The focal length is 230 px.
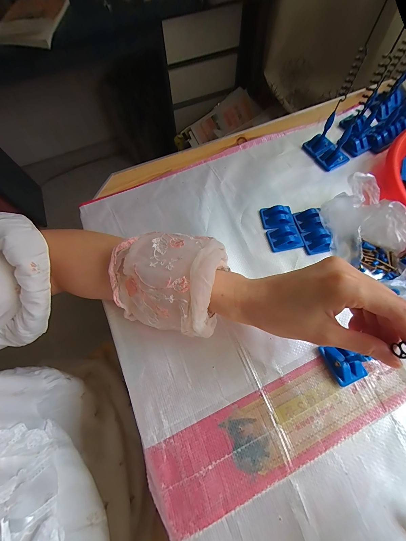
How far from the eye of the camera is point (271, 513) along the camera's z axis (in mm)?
207

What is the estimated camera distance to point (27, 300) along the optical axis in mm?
220

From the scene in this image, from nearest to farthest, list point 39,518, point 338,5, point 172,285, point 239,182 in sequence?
point 172,285 → point 39,518 → point 239,182 → point 338,5

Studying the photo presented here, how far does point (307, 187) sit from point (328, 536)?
400 millimetres

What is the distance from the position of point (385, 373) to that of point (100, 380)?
43.1cm

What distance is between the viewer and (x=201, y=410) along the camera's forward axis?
0.240 m

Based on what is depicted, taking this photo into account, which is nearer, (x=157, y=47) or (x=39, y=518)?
(x=39, y=518)

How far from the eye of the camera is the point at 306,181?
36.8 centimetres

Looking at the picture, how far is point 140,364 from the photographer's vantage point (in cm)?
25.9

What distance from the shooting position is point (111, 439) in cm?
36.9

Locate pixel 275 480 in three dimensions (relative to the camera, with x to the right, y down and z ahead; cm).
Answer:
(6.7, 19.6, 21.5)

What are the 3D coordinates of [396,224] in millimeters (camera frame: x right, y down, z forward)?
(242, -57, 289)

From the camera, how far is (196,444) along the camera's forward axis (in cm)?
22.8

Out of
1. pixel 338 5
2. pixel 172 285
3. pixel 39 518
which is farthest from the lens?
pixel 338 5

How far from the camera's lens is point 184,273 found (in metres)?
0.210

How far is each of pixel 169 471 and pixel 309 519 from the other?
0.131 meters

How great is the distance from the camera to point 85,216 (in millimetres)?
351

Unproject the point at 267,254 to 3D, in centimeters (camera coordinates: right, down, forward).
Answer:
(8.8, -2.2, 31.6)

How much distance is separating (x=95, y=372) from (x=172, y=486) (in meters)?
0.271

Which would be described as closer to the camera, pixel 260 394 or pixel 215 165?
pixel 260 394

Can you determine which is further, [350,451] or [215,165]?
[215,165]

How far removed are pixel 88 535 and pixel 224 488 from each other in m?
0.189
